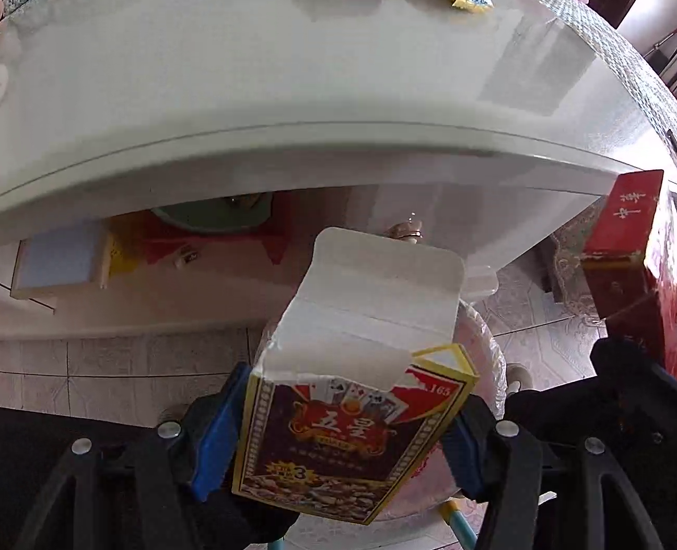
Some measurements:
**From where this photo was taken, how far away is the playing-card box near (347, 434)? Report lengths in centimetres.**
Relative to the camera, the playing-card box near (347, 434) sits at a depth of 8.7 centimetres.

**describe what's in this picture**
A gripper holds an open, colorful cardboard box in front of a pale curved table, with a red box at the right and a tiled floor below.

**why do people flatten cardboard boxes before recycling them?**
Flattened boxes take up much less room in the recycling bin.

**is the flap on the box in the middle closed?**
No, its flap is standing open.

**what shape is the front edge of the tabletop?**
It's a smooth outward curve.

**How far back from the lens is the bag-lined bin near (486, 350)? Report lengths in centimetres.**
Seen from the camera, the bag-lined bin near (486, 350) lies at a depth of 29.8 centimetres.

